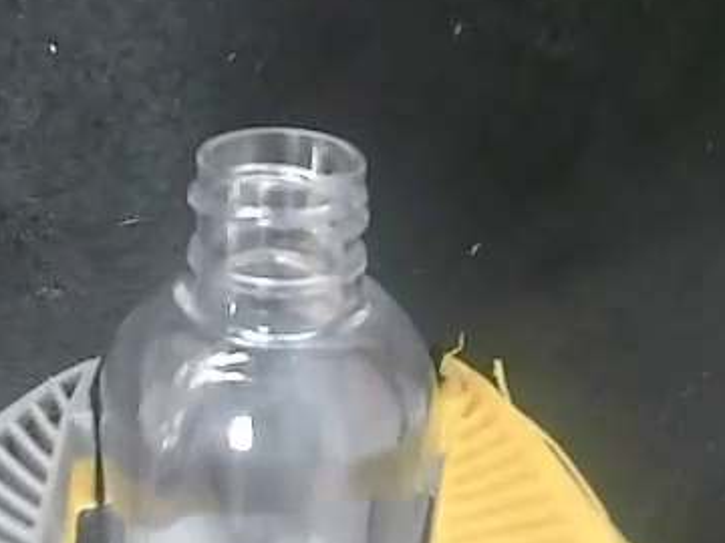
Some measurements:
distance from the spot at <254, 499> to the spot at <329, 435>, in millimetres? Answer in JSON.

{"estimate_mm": 12}

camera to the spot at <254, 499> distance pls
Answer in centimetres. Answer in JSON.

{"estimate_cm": 10.8}

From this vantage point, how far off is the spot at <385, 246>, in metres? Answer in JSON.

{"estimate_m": 0.159}

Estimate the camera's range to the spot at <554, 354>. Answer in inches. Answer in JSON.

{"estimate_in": 6.9}

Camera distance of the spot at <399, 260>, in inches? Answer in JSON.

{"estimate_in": 6.3}

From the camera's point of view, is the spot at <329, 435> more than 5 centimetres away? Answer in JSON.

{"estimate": true}

